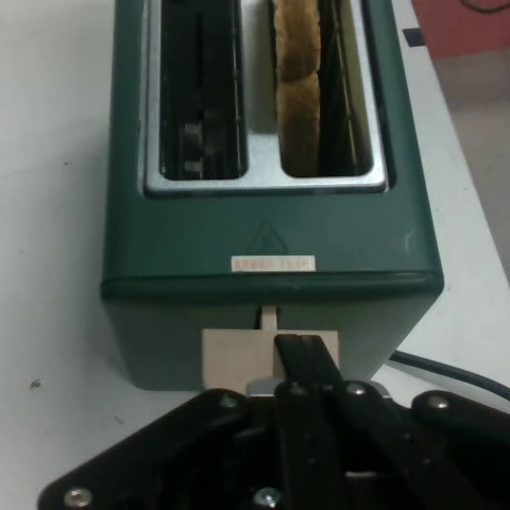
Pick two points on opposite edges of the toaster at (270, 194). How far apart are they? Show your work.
Physical size ≈ 12.3 cm
Opposite edges: (107, 194), (426, 194)
Apparent size = 426 - 107 = 319 px
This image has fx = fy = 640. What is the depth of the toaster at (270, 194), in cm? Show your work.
Depth = focal length × physical size / apparent size = 640 × 12.3 / 319 = 24.7 cm
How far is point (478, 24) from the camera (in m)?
1.207
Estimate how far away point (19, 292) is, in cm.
40.8
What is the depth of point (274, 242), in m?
0.237
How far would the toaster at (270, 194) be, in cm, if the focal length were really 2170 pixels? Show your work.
Depth = focal length × physical size / apparent size = 2170 × 12.3 / 319 = 83.7 cm
